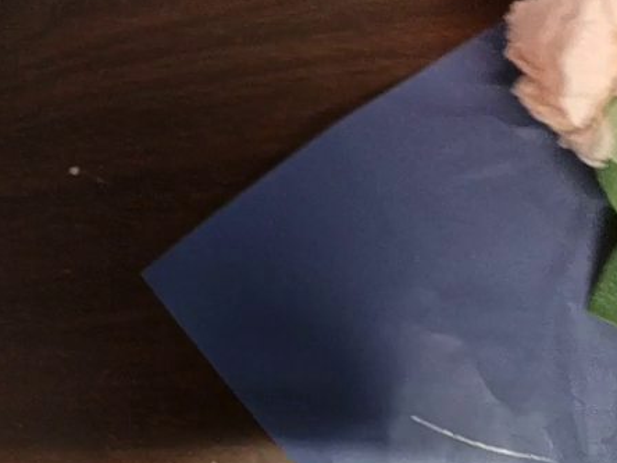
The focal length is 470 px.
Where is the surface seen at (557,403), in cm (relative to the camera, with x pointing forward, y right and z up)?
(12.4, 7.8, -5.1)

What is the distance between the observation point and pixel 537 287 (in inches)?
4.93

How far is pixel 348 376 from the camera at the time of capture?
12.0cm

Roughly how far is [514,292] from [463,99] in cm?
5.7

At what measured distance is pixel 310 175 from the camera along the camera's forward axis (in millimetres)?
120

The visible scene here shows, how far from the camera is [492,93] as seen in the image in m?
0.13

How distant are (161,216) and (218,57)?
46 mm

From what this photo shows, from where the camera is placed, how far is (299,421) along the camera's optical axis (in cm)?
11.9

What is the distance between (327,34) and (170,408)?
113mm

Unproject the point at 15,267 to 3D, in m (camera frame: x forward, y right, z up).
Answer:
(0.112, -0.081, -0.009)

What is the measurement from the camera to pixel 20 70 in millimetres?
114

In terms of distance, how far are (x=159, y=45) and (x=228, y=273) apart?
0.218 feet

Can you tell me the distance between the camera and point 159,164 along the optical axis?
0.388ft

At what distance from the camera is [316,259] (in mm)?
120

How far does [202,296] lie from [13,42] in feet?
0.32

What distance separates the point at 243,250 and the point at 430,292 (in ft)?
0.17

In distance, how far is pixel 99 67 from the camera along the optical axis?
0.384 feet

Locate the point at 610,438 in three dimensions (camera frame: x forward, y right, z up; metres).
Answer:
(0.126, 0.105, -0.067)
